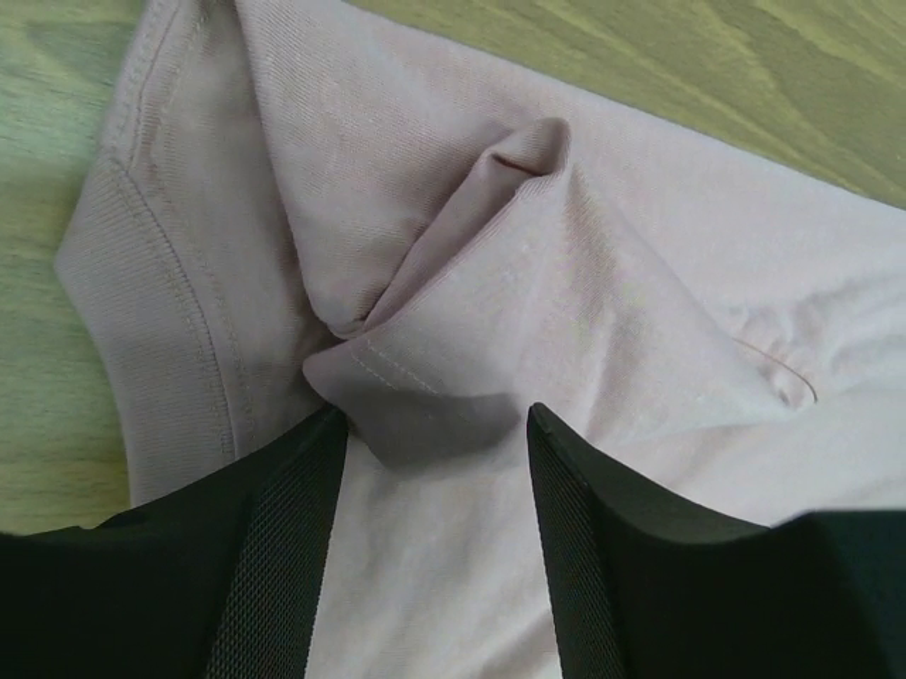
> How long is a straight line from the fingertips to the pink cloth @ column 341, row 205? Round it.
~2 in.
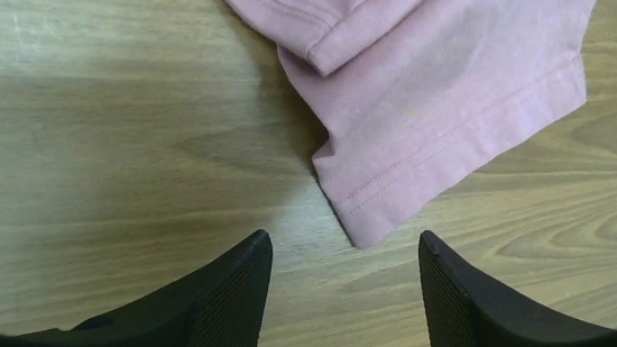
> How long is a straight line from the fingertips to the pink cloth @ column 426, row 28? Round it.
~3 in.
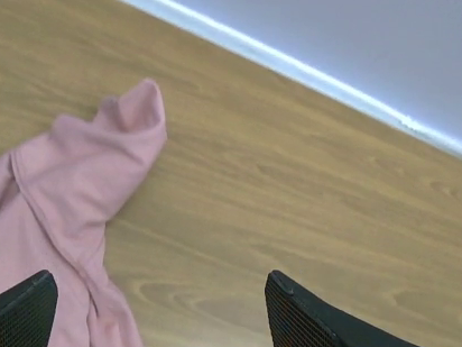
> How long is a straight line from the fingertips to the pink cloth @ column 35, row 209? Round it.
~10 in.
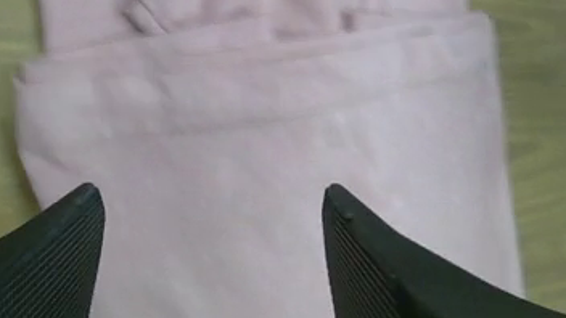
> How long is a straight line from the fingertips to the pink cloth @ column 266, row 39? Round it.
~6 in.
